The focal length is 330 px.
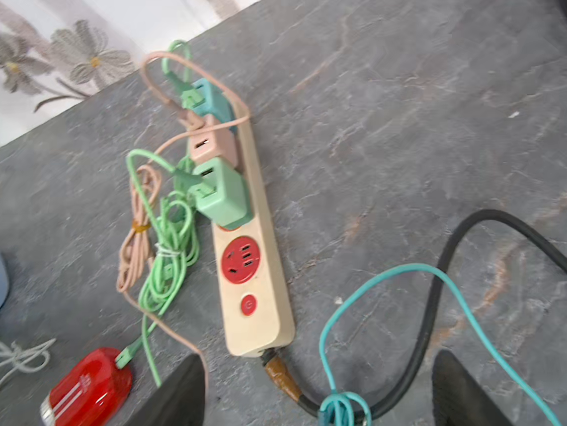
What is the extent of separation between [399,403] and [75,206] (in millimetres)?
428

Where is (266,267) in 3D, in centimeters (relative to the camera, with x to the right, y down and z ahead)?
(-1.2, 4.0, 27.5)

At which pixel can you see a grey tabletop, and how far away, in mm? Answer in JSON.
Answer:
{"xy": [447, 127], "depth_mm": 277}

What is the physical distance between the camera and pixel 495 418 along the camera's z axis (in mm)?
70

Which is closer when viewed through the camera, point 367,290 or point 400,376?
point 400,376

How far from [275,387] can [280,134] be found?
0.218 m

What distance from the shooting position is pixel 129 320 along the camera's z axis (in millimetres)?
354

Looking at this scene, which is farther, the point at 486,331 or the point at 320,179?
the point at 320,179

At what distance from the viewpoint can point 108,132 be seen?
483 millimetres

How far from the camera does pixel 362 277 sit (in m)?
0.268

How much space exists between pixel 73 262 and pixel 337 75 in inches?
14.24

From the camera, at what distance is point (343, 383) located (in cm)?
25.0

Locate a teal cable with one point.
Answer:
[338,415]

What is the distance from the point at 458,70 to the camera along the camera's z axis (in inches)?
11.40

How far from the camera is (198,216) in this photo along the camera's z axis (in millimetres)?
361

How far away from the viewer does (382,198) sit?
281 millimetres

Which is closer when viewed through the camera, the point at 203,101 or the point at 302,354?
the point at 302,354

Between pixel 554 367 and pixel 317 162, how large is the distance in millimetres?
224

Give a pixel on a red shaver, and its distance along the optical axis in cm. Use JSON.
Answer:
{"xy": [89, 395], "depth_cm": 30.1}

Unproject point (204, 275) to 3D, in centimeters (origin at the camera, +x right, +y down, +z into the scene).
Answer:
(-7.4, 5.4, 33.4)
